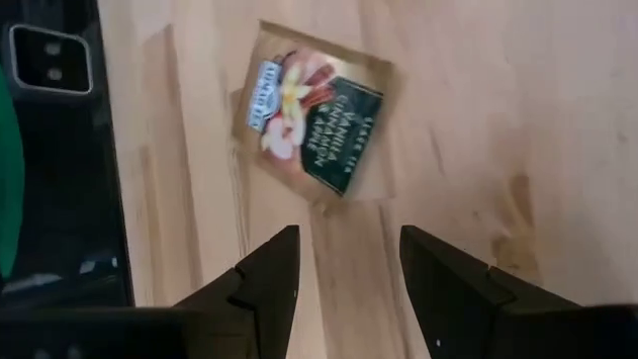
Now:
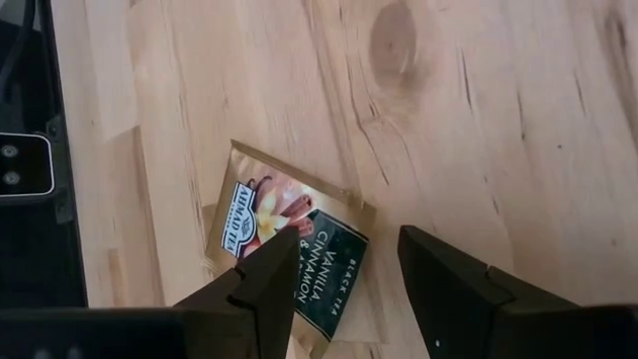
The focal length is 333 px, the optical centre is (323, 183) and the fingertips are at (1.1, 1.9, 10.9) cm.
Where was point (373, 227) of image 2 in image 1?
[388, 83]
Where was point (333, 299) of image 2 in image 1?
[347, 158]
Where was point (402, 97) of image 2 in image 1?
out of view
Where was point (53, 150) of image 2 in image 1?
[89, 54]
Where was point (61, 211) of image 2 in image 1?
[97, 115]
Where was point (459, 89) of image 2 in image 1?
out of view
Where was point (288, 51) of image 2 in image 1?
out of view
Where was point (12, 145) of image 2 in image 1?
[54, 43]
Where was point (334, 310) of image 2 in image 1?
[347, 168]
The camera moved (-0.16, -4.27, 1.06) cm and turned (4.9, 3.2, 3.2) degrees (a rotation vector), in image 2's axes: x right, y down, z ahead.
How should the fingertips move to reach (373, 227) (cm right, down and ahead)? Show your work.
Match in image 1: (388, 83)
Lens distortion: small
Without the rotation = (388, 83) rotated by (-4.9, -3.2, -3.2) degrees = (363, 111)
Shift in y = 111 - 227 = -116 px
Pixels from centre = 111 - 183 = -72 px
Depth = (focal length * move down - pixels from centre * move ahead) / shift = (333 * (-4.27) - (-72) * 1.06) / (-116) = (-1421.91 - (-76.32)) / (-116) = -1345.59 / (-116) = 11.6 cm
Right of the camera = (x - centre x) * depth / focal length = (373 - 323) * 11.6 / 333 = 1.7 cm
Down from the camera = (y - centre y) * depth / focal length = (227 - 183) * 11.6 / 333 = 1.5 cm
Offset = (right, down, depth) - fingertips = (1.7, 1.5, 11.6) - (1.1, 1.9, 10.9) = (0.6, -0.4, 0.7) cm
Is that point where the fingertips would close? maybe
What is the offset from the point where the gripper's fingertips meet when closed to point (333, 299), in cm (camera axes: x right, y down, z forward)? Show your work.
Match in image 1: (347, 158)
Lens distortion: small
Without the rotation = (347, 158) rotated by (-4.9, -3.2, -3.2) degrees = (328, 186)
Shift in y = 186 - 299 = -113 px
Pixels from centre = 186 - 183 = 3 px
Depth = (focal length * move down - pixels from centre * move ahead) / shift = (333 * (-4.27) - 3 * 1.06) / (-113) = (-1421.91 - 3.18) / (-113) = -1425.09 / (-113) = 12.6 cm
Right of the camera = (x - centre x) * depth / focal length = (333 - 323) * 12.6 / 333 = 0.4 cm
Down from the camera = (y - centre y) * depth / focal length = (299 - 183) * 12.6 / 333 = 4.4 cm
Offset = (right, down, depth) - fingertips = (0.4, 4.4, 12.6) - (1.1, 1.9, 10.9) = (-0.7, 2.5, 1.7) cm
Is that point where the fingertips would close? no
